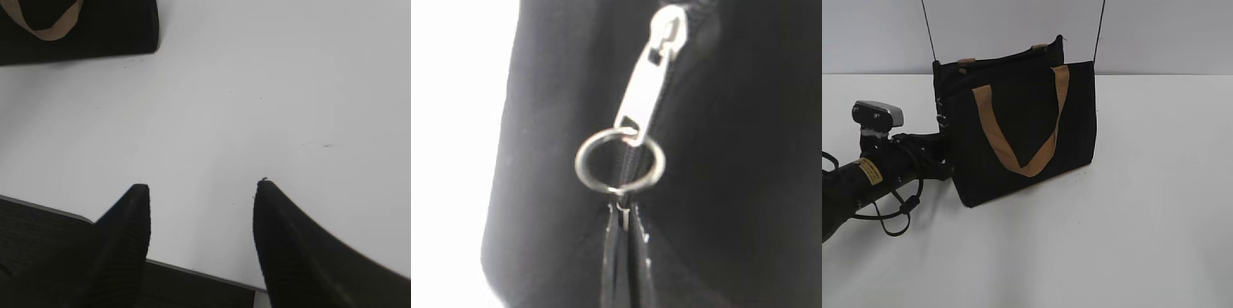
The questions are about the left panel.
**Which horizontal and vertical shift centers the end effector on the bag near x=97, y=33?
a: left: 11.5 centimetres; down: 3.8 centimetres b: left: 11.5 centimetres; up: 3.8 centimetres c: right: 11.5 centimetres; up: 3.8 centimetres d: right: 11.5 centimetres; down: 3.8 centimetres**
b

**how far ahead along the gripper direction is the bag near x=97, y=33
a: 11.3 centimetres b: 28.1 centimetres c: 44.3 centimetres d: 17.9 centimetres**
b

